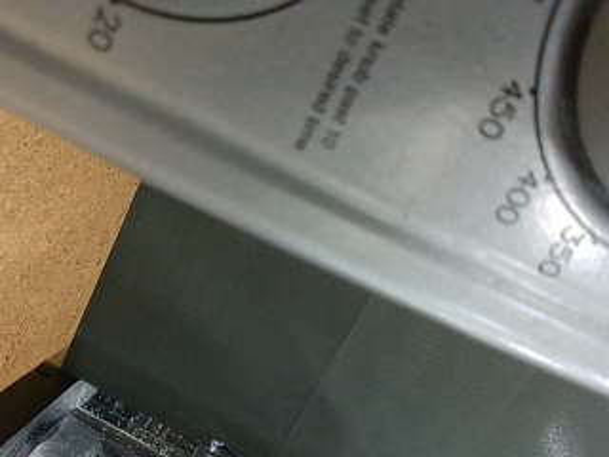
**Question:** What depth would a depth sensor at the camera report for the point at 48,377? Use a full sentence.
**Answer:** Relative to the camera, the point at 48,377 sits at a depth of 43.4 centimetres.

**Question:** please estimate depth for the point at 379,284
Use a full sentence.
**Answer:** The point at 379,284 has a depth from the camera of 6.8 centimetres.

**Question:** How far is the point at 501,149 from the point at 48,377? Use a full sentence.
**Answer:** The point at 48,377 lies at a distance from the point at 501,149 of about 44.7 centimetres.

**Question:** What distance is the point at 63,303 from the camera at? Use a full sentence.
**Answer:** From the lens, the point at 63,303 is about 42.5 centimetres away.

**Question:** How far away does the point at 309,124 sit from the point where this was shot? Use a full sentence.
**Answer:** The depth at the point at 309,124 is 6.2 centimetres.

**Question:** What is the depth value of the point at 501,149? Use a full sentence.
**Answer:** Along the camera's viewing axis, the point at 501,149 is 6.2 centimetres out.

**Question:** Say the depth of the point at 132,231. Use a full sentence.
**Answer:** The picture puts the point at 132,231 at a depth of 45.5 centimetres.

